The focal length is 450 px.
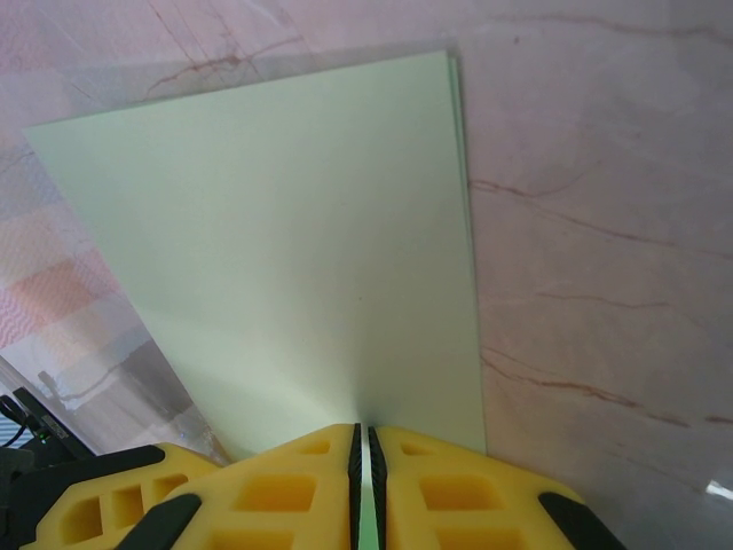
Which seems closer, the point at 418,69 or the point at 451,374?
the point at 418,69

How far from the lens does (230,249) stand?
0.090 m

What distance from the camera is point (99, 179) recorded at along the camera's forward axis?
0.107m

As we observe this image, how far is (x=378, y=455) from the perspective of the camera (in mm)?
77

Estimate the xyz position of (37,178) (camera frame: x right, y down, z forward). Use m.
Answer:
(-0.100, -0.030, 0.138)

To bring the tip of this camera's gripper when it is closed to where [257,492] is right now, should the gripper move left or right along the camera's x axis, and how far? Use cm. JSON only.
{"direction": "left", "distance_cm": 1.8}

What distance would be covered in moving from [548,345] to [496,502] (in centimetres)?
2.5

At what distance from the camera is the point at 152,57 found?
76 mm

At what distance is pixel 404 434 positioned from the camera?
0.269 feet

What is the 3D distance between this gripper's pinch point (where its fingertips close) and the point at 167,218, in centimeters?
6.5

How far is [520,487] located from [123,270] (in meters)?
0.115

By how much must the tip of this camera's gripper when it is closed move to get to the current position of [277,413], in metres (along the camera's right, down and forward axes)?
(-0.023, 0.000, 0.024)

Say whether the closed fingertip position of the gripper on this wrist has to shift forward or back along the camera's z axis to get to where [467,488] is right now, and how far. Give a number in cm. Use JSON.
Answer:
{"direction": "back", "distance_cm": 2.3}

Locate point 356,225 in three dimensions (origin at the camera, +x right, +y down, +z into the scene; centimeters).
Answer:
(-0.1, -0.8, 6.6)

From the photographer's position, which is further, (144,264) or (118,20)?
(144,264)

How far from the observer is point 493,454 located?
0.243ft

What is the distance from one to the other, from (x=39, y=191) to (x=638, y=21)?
165mm

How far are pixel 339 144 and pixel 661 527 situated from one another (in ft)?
0.222

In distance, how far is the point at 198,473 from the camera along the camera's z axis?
0.139m

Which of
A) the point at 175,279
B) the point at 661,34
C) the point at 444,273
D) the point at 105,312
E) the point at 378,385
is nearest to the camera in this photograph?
the point at 661,34

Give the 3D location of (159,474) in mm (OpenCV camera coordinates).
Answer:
(-61, 60, 136)

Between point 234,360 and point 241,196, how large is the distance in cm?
5.3

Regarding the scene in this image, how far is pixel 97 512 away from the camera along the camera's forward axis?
0.130m

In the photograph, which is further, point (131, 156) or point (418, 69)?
point (131, 156)

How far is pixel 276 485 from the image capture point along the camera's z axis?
7.0cm

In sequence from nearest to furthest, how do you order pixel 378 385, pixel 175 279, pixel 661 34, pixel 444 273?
pixel 661 34
pixel 444 273
pixel 378 385
pixel 175 279

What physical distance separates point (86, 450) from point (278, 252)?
453 millimetres
